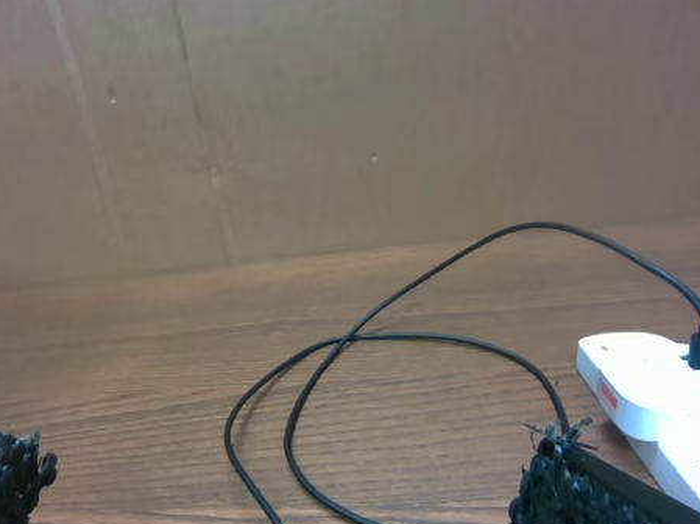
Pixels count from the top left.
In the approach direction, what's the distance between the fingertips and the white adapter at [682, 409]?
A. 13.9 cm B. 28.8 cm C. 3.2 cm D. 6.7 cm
A. 13.9 cm
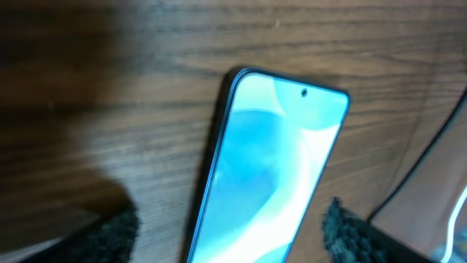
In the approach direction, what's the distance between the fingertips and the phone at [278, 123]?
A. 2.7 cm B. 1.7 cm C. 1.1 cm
A. 2.7 cm
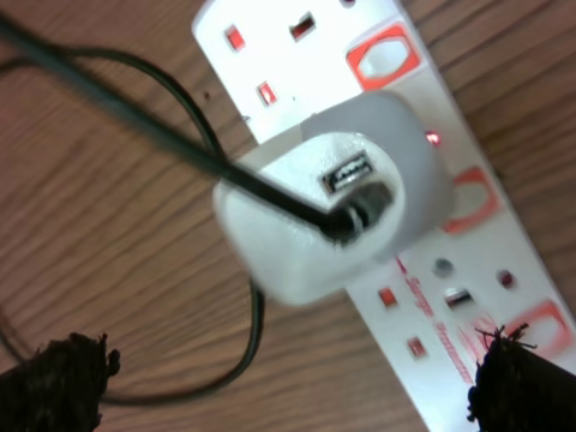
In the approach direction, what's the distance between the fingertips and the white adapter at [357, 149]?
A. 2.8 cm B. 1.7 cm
A. 2.8 cm
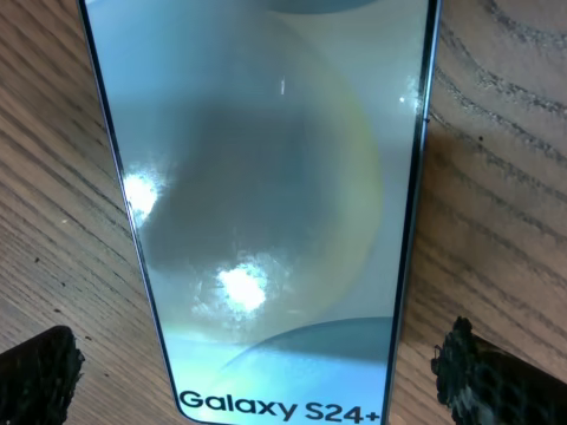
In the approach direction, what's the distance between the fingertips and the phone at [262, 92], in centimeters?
1.8 cm
